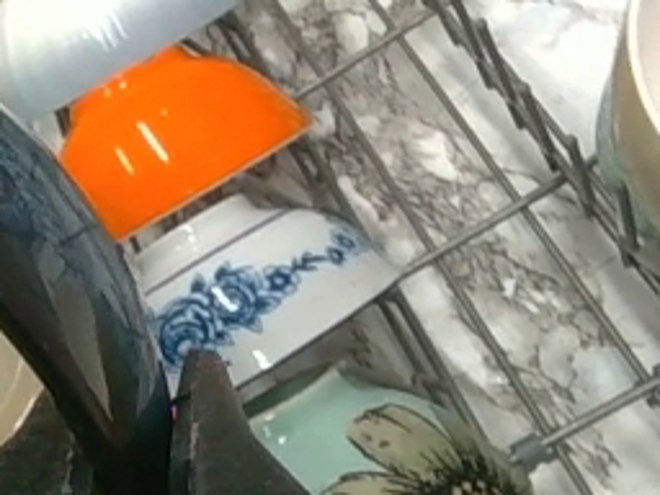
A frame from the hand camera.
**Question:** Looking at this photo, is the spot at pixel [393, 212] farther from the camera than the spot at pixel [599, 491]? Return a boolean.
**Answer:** True

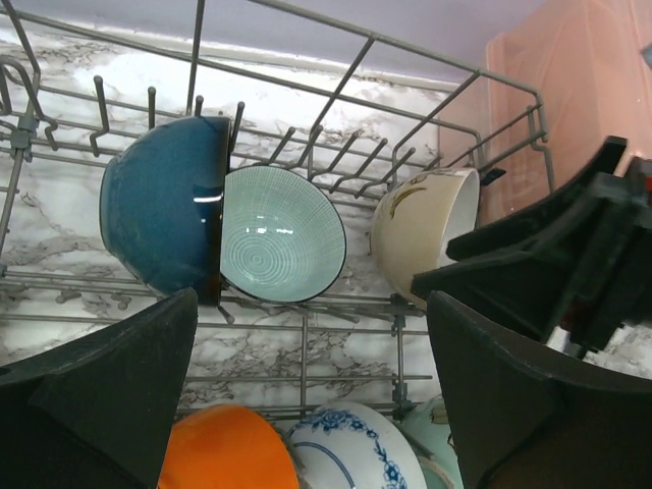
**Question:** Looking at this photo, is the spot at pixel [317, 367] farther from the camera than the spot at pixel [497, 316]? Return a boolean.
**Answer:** True

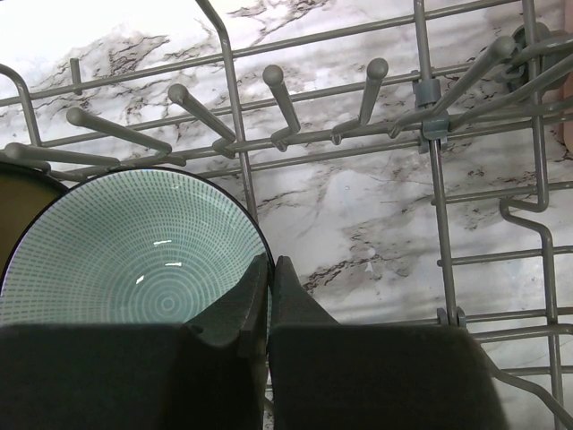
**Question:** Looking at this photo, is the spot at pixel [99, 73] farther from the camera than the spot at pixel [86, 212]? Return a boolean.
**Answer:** True

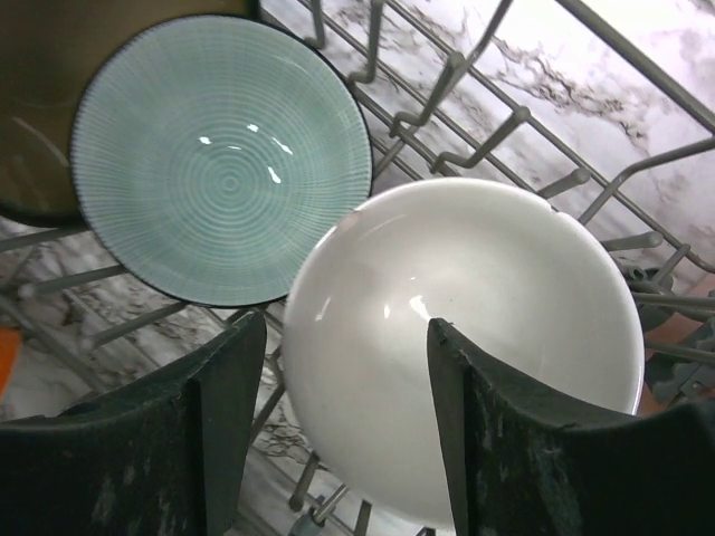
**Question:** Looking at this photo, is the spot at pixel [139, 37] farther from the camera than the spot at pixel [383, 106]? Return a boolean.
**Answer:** False

